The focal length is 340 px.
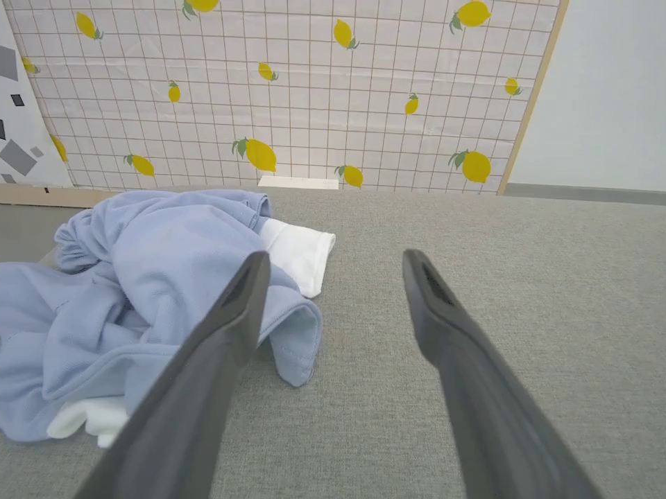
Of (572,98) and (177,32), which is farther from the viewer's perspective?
(572,98)

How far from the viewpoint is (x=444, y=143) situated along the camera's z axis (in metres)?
0.833

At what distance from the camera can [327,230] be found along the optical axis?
0.337m

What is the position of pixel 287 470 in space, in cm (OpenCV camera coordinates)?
(-2.2, 10.8, 16.8)

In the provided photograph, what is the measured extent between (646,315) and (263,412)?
0.290 m

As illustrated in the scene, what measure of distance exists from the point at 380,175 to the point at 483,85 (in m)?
0.304

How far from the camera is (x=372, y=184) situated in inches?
35.51

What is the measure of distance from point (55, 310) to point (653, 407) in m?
0.362

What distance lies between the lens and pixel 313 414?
0.621 ft

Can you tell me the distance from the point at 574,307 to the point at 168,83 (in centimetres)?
85.4

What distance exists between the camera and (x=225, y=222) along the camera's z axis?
0.797ft

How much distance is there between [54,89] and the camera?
75.4 cm

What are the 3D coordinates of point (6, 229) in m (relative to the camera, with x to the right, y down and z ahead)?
(-0.875, -0.052, 0.865)

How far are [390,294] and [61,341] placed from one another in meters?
0.206

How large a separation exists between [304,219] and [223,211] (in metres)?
0.107

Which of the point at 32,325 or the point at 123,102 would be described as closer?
the point at 32,325

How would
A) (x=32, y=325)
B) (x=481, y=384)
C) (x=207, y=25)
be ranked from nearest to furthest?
(x=481, y=384)
(x=32, y=325)
(x=207, y=25)

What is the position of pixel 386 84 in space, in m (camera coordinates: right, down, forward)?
(0.119, -0.369, 0.757)

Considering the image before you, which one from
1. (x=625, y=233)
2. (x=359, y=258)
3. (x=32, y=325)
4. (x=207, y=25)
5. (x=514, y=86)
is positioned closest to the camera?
(x=32, y=325)

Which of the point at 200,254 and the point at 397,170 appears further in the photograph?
the point at 397,170

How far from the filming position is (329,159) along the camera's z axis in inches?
33.97

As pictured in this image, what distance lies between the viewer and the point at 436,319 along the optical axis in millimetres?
85

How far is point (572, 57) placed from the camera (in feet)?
2.877
